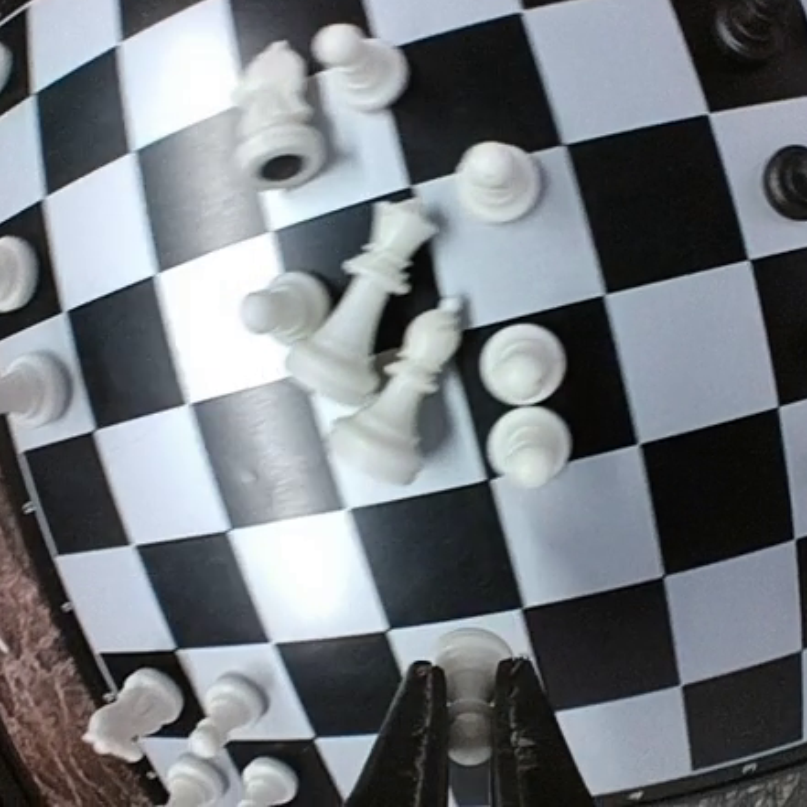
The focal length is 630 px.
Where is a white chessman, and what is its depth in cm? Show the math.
Position in the image: (330, 363)
Edge pixels: (319, 393), (424, 216)
Size in the image = √((424 − 319)² + (393 − 216)²) = 206 px
Actual size ≈ 3.9 cm
Distance from the camera = focal length × actual size / size in the image = 630 × 3.9 / 206 = 11.9 cm
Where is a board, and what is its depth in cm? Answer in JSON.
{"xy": [200, 537], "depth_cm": 14.1}
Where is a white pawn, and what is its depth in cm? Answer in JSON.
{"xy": [370, 70], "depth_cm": 11.5}
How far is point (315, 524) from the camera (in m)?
0.137
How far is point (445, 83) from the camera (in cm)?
12.2
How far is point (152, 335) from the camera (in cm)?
13.6
